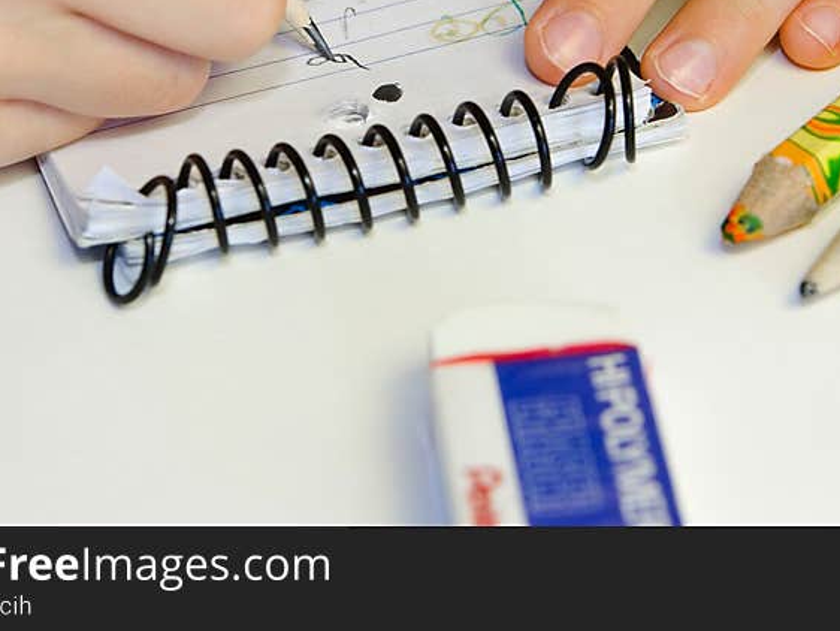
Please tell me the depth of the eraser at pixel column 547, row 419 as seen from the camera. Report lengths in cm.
24.6
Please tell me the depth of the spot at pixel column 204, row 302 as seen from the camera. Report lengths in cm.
27.8
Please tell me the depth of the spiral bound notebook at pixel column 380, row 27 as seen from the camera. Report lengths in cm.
31.1
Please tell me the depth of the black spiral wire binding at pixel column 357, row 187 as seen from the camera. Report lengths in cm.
28.1
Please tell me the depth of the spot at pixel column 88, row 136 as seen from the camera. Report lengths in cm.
29.5
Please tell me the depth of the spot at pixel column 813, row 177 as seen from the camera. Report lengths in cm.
27.8
